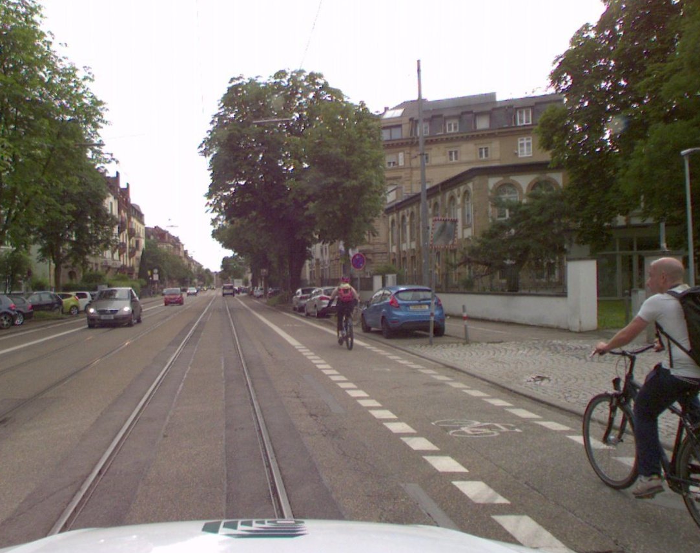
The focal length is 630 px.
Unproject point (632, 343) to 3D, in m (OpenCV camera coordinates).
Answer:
(1.77, 0.43, 4.46)

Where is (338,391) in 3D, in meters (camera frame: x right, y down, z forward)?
(-0.26, 1.65, 9.18)

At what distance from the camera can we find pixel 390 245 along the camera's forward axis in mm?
58001

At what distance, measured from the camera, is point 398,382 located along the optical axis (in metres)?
10.1

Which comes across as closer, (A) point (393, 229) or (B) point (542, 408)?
(B) point (542, 408)

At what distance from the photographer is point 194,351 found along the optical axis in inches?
552

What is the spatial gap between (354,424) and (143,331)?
15.5 meters

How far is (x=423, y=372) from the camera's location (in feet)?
36.9

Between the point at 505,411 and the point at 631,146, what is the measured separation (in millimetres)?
21990

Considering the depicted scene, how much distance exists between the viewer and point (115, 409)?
24.1 ft

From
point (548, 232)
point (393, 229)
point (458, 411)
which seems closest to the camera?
point (458, 411)

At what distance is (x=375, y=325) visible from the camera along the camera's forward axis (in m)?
19.2

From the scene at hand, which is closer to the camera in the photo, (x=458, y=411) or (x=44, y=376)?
(x=458, y=411)

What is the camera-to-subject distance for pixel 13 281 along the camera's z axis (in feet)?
147

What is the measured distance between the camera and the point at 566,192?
32.3 metres

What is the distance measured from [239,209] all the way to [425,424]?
40186mm

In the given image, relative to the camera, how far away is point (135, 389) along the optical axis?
877 centimetres

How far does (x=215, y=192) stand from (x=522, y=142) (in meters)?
33.5

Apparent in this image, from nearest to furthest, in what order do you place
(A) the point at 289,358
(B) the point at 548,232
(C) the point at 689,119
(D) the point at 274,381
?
(D) the point at 274,381 < (A) the point at 289,358 < (C) the point at 689,119 < (B) the point at 548,232

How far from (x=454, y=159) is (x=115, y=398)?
6147cm

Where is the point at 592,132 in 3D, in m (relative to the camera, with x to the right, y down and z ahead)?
(9.78, -5.96, 28.53)

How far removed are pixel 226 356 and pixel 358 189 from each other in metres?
13.2
